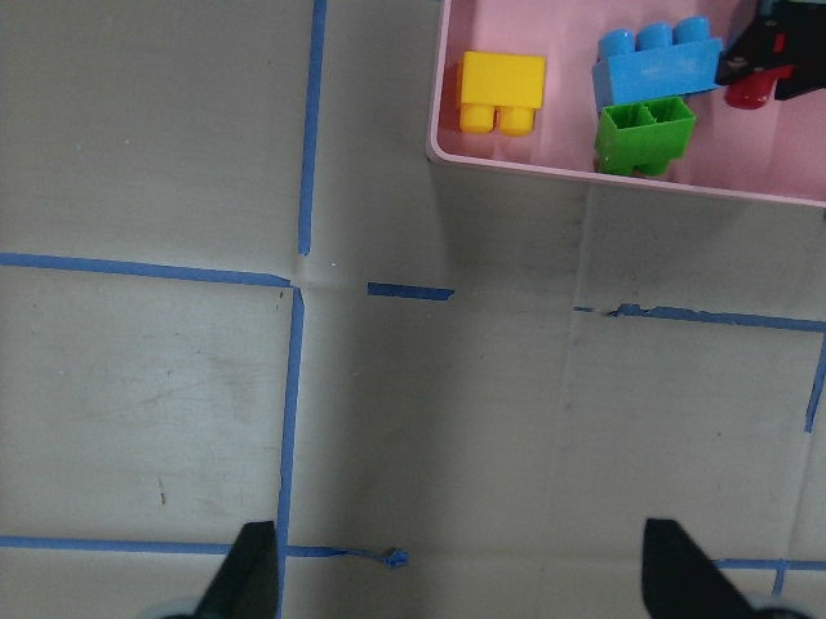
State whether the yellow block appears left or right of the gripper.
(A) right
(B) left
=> A
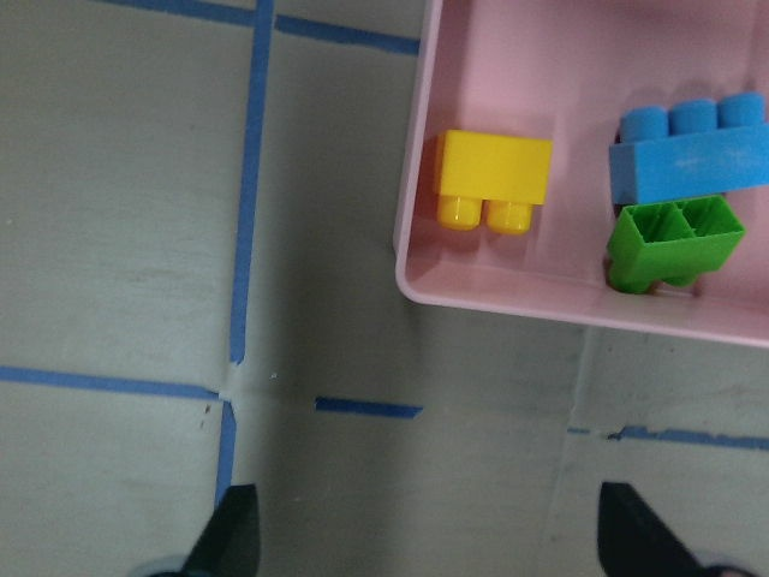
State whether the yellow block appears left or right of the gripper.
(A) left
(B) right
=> B
